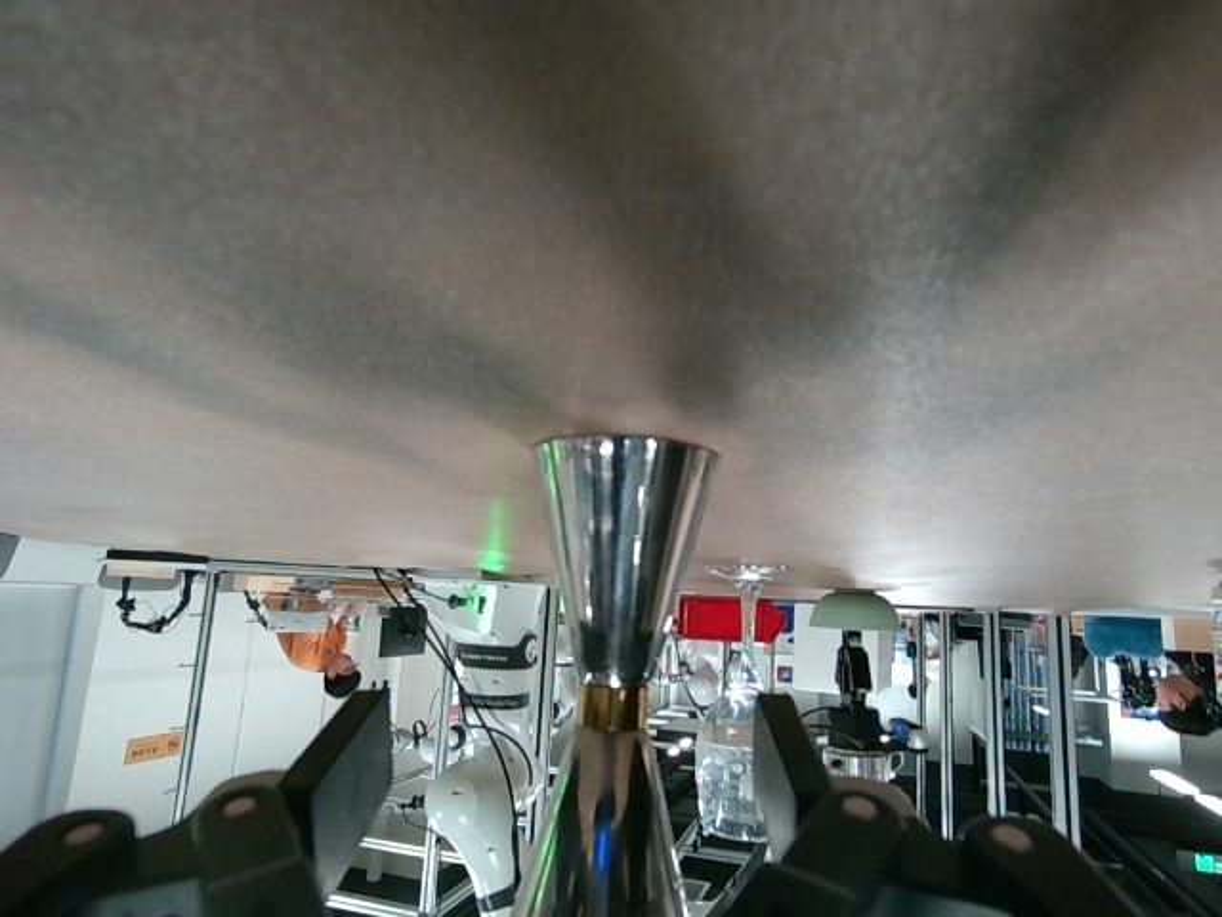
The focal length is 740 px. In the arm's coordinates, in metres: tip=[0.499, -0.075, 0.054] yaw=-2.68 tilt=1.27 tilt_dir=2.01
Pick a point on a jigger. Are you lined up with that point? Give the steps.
Jigger: pixel (621, 554)
Spot straight below the gripper: (582, 466)
Offset right in the picture ≈ 0.010 m
Offset up in the picture ≈ 0.027 m, after correcting for the viewing angle (in raw pixels, the point is below the landing spot)
Picture right, in the arm's axes = (cos(yaw), sin(yaw)) = (cos(-2.68), sin(-2.68)) = (-0.895, -0.445)
Picture up, in the arm's axes = (-sin(yaw), cos(yaw)) = (0.445, -0.895)
Move = offset right * picture right + offset up * picture up = 0.010 * (-0.895, -0.445) + 0.027 * (0.445, -0.895) = (0.003, -0.029) m
Goal = tip + move = (0.499, -0.075) + (0.003, -0.029) = (0.502, -0.104) m
Length of the move = sqrt(0.003^2 + (-0.029)^2) = 0.029 m
Lined up (within 0.02 m)? 0.029 >= 0.02, so no
